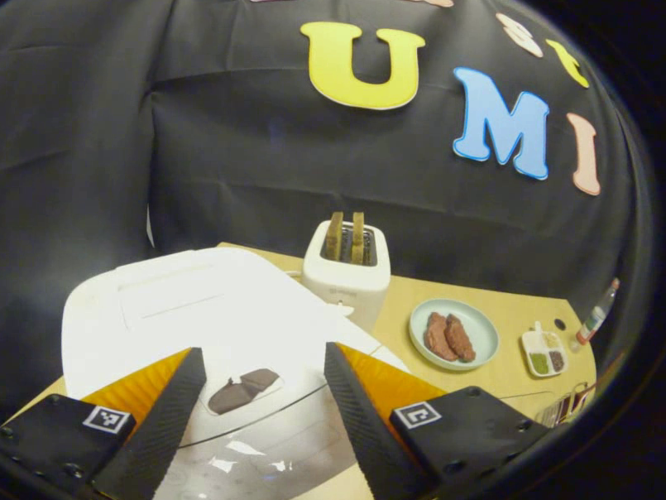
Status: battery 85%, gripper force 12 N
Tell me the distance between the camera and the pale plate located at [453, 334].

That's 45.7 centimeters.

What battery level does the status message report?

85%

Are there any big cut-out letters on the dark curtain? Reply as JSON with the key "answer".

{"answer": "yes"}

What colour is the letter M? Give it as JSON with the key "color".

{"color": "blue"}

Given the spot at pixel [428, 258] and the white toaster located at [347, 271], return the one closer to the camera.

the white toaster located at [347, 271]

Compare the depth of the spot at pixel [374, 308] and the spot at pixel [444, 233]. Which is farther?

The spot at pixel [444, 233], it's more distant.

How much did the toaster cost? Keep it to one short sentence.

I can't tell the toaster's price from a photo.

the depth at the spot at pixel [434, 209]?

About 69.0 centimeters.

